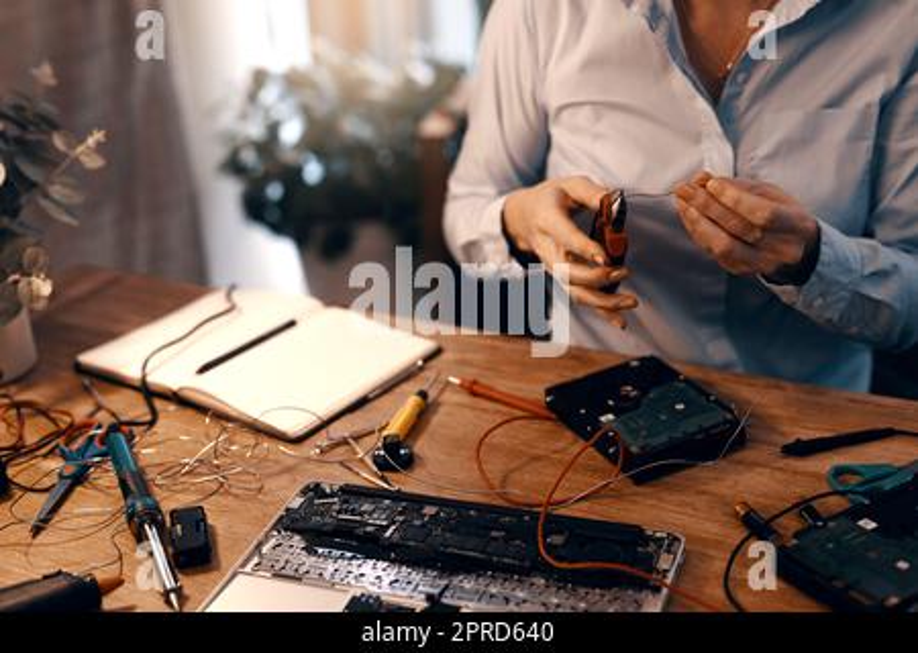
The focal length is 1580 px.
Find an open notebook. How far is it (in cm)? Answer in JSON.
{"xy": [270, 368], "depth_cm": 140.6}
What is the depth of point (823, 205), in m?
1.434
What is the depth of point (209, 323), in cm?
150.6
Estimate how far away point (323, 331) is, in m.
1.469
